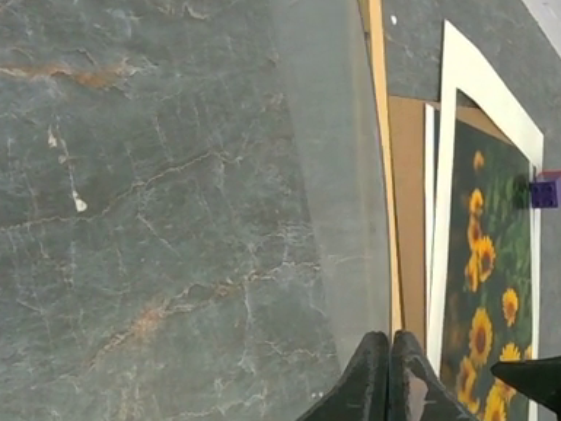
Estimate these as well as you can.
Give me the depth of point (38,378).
23.8 cm

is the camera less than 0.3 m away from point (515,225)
no

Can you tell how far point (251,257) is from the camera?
32.8 cm

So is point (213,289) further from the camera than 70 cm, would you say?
no

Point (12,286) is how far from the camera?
23.5 cm

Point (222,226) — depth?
31.4 cm

